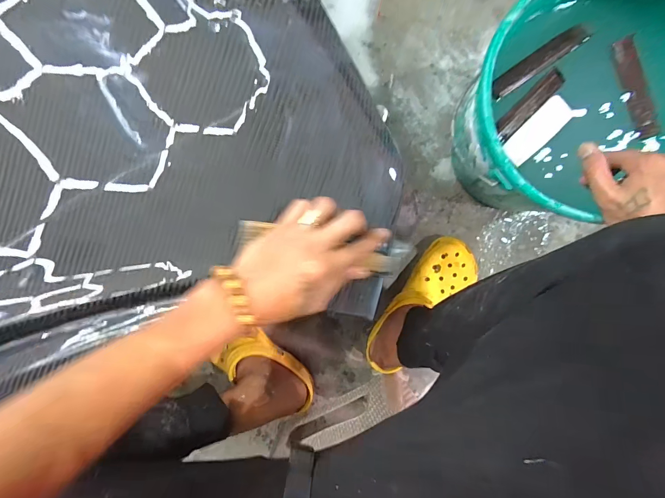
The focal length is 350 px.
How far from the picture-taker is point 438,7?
611mm

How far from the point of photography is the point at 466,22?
620 mm

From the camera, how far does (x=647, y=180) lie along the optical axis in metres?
0.336

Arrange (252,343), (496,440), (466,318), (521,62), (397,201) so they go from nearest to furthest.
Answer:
(496,440) → (466,318) → (397,201) → (521,62) → (252,343)

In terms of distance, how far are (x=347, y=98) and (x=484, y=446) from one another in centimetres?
33.7

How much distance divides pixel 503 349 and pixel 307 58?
1.064 ft

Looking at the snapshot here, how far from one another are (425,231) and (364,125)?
32.2 cm

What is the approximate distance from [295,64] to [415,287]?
0.386m

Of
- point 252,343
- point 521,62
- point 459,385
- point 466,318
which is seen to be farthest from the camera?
point 252,343

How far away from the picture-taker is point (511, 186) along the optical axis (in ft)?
1.269

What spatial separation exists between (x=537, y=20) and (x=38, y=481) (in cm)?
62.5

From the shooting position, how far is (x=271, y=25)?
0.349 m

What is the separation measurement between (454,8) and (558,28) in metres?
0.258

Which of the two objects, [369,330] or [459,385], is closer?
[459,385]

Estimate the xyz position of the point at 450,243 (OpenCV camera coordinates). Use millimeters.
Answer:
(200, -9, 598)

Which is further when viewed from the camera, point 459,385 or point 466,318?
point 466,318

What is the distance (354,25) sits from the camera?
2.047ft

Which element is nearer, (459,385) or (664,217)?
(664,217)

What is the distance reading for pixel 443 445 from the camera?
0.288 metres

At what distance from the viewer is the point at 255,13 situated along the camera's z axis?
0.347m

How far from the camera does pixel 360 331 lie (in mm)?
660

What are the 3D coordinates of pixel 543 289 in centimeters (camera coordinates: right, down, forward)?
(15.8, 3.0, 26.4)

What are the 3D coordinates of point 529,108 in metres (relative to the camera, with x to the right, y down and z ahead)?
(0.238, -0.171, 0.425)
